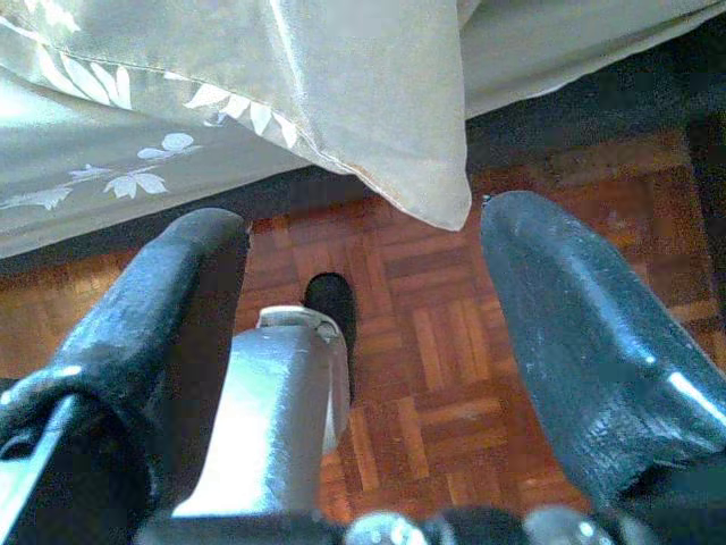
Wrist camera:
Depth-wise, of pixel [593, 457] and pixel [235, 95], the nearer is pixel [593, 457].
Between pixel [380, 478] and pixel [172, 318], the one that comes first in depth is pixel [172, 318].
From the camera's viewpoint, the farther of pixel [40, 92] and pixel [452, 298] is pixel [452, 298].
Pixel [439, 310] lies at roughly 658 mm from the camera.
